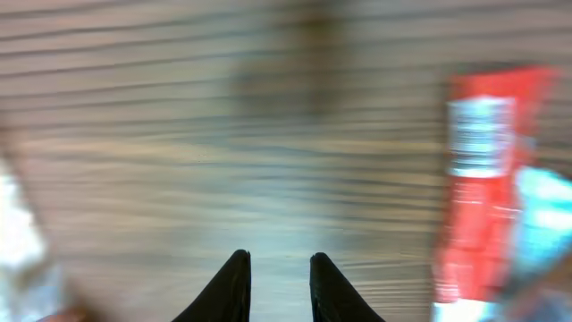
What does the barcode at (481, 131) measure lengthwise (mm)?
33 millimeters.

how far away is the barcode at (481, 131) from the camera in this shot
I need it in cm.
11.4 centimeters.

